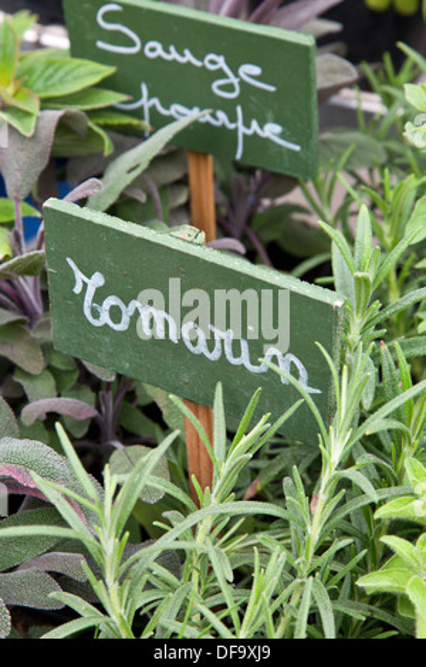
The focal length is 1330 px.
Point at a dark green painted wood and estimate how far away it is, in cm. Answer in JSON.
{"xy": [192, 271], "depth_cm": 46.2}
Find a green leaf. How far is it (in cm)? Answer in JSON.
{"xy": [134, 163], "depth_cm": 57.3}
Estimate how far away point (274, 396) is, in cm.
46.7
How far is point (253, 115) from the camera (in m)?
0.600
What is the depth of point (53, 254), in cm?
49.1
